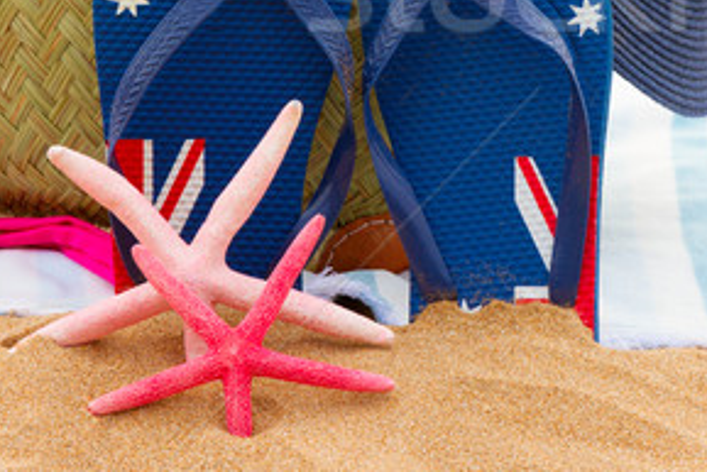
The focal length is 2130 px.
> How much length does the pink starfish seen at [199, 253] have? Answer in a sentence.
I'd put the pink starfish seen at [199, 253] at 0.154 metres.
